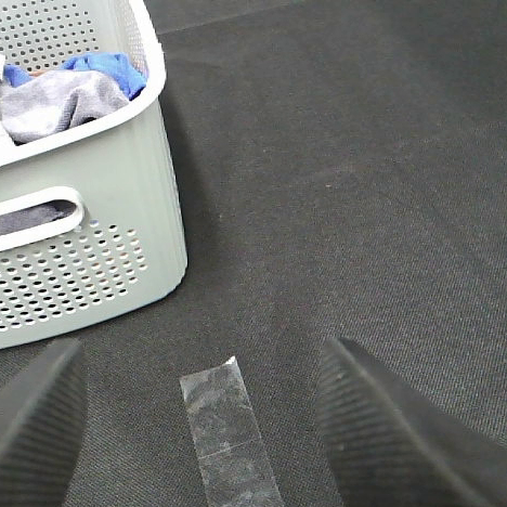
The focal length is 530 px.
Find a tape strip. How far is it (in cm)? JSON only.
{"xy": [224, 434], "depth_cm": 36.5}
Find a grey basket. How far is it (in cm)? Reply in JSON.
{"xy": [73, 271], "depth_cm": 37.2}
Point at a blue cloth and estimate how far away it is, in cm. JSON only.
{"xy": [116, 66], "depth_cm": 53.3}
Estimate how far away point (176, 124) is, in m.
0.597
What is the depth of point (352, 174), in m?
0.509
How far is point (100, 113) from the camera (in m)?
0.425
